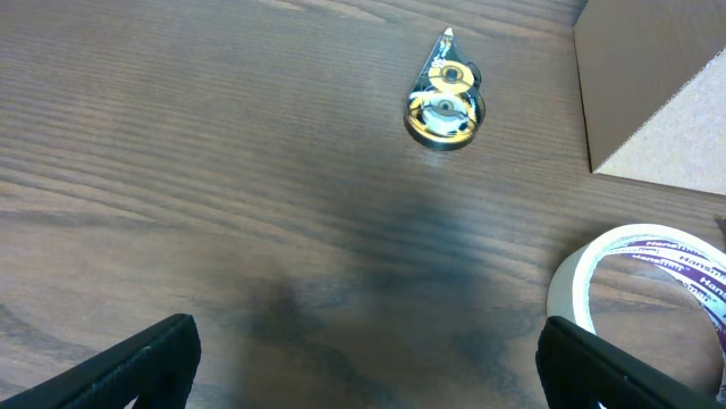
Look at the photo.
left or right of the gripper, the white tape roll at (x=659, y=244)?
In this image, the white tape roll at (x=659, y=244) sits on the gripper's right.
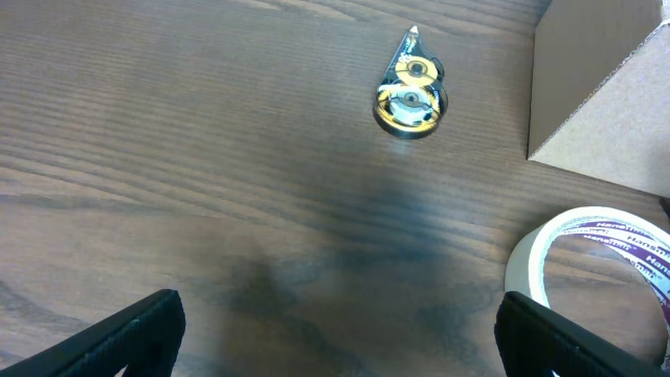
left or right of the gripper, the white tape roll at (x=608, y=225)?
In this image, the white tape roll at (x=608, y=225) sits on the gripper's right.
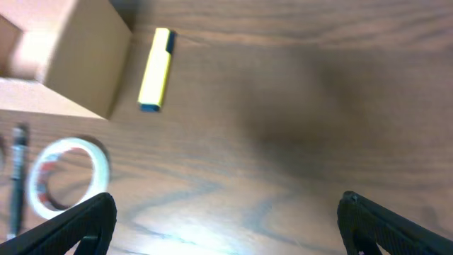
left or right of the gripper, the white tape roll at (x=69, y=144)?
In this image, the white tape roll at (x=69, y=144) sits on the gripper's left.
